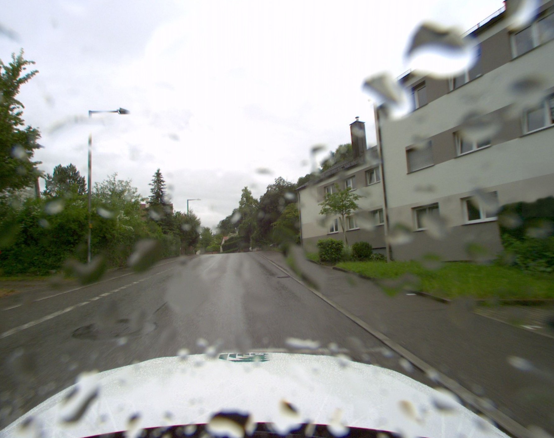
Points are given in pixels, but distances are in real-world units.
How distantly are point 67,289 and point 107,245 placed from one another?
612cm

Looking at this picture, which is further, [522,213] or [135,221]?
[135,221]

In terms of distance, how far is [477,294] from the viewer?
6.66 metres

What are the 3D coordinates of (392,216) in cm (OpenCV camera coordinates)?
(560, -9, 1596)

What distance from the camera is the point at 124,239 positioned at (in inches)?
686

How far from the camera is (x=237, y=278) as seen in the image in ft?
39.4

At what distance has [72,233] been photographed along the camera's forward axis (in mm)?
13220

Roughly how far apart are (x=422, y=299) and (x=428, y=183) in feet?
29.3

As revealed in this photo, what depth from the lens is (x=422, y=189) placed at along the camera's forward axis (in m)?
14.8

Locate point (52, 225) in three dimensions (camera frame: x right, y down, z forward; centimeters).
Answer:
(-993, 25, 1227)

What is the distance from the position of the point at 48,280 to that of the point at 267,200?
29.9m

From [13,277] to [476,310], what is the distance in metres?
16.4

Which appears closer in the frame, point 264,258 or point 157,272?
point 157,272

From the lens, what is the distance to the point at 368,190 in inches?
851

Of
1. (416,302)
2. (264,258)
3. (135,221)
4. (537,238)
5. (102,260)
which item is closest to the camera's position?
(416,302)

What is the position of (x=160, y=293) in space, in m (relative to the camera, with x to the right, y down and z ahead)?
(-3.53, 2.20, 8.69)

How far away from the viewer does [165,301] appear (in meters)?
7.42

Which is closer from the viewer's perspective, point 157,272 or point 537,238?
point 537,238

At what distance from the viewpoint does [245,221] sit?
7293 cm

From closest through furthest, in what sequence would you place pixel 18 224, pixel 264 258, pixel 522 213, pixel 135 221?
1. pixel 522 213
2. pixel 18 224
3. pixel 135 221
4. pixel 264 258

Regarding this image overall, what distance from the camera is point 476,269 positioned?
29.4 ft

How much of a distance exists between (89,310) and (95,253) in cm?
850

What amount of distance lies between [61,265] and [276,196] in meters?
30.4
